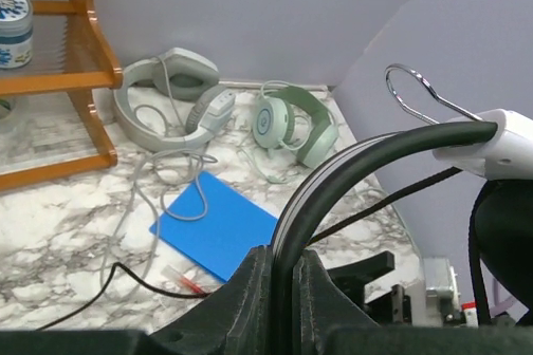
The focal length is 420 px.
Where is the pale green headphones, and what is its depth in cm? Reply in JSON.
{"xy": [281, 124], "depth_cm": 78.4}
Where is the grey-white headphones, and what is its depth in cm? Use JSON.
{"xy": [208, 114], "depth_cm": 70.9}
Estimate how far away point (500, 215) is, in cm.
16.8
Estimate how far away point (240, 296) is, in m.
0.10
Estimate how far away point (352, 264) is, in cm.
43.7
